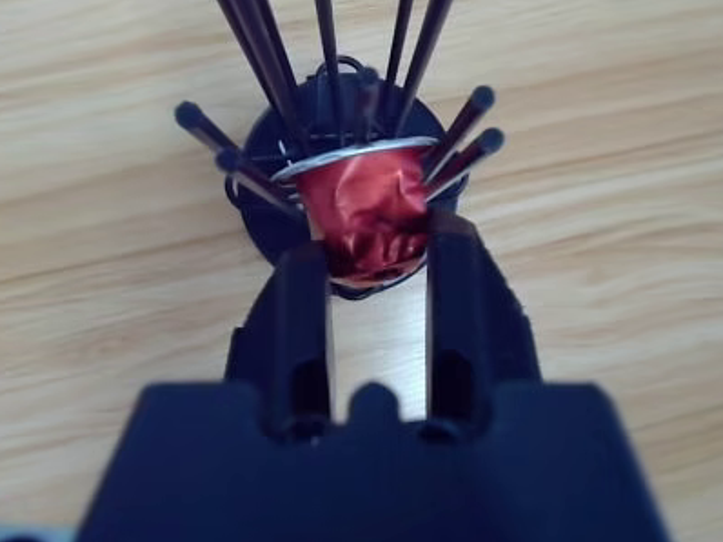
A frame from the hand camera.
Depth estimate for the spot at (714, 499), please. I need it in metres. Leave out the unit.
0.288

Compute the depth of the spot at (309, 53) in camera coordinates. I need it in metres. Leave out the unit.
0.276

Tell me how far it is between the spot at (28, 342) and the spot at (142, 346). I need it in metres. Leave out the unit.
0.056

